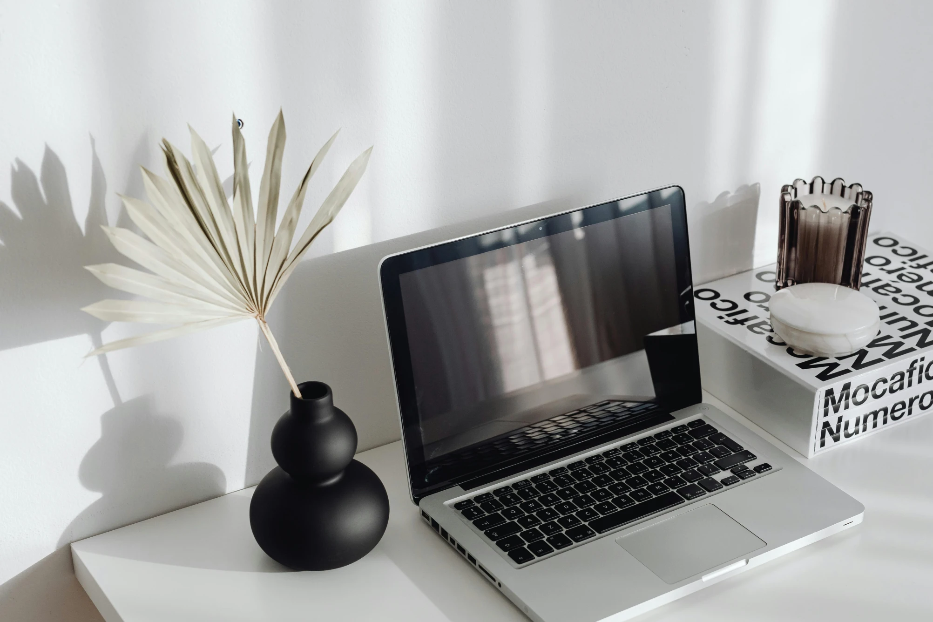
How far does the camera sit from the spot at (x=855, y=341)?
Answer:
1.40 m
For the log: distance between the book at (x=884, y=374) and the laptop keyboard at (x=607, y=490)?
Answer:
0.28 m
How far away does the book at (x=884, y=374) sit from the point where this was shot?
Answer:
1.40 m
